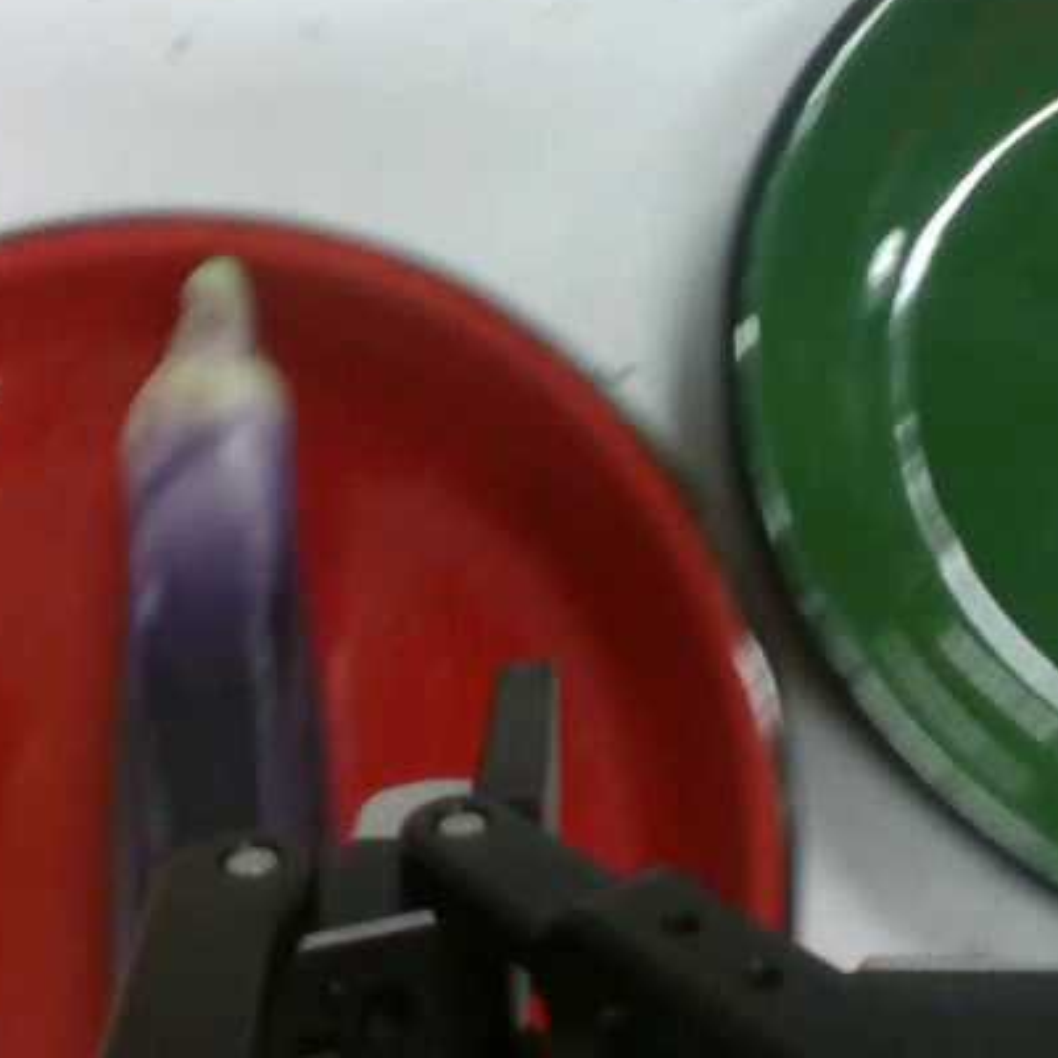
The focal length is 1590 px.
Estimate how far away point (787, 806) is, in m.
0.267
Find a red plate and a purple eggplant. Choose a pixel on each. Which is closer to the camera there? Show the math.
Red plate: pixel (492, 518), depth ~ 30.3 cm
Purple eggplant: pixel (222, 742), depth ~ 26.9 cm
Depths: 26.9 < 30.3
Closer: purple eggplant
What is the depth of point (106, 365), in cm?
31.8
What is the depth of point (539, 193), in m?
0.336
